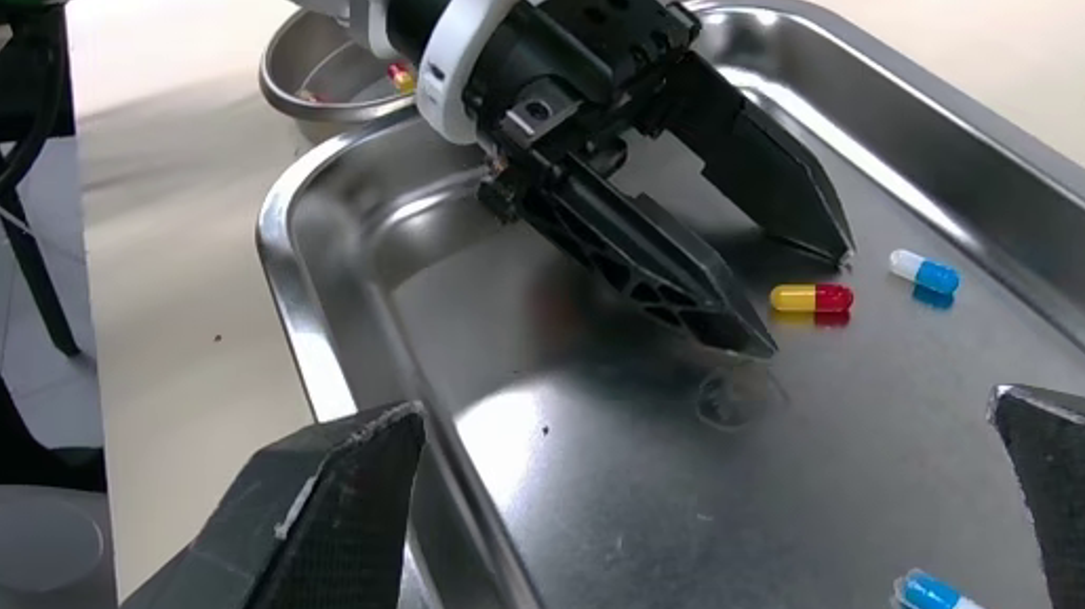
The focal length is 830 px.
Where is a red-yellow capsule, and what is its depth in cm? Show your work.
Pixel: (826, 298)
Edge pixels: (772, 299), (852, 299)
Apparent size = 852 - 772 = 80 px
Real size ~ 2.2 cm
Depth = focal length * real size / apparent size = 830 * 2.2 / 80 = 22.8 cm
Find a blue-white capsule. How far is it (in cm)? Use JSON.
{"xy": [923, 597], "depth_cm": 17.2}
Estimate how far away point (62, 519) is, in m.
0.383
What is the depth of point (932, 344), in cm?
22.0
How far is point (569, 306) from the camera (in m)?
0.247
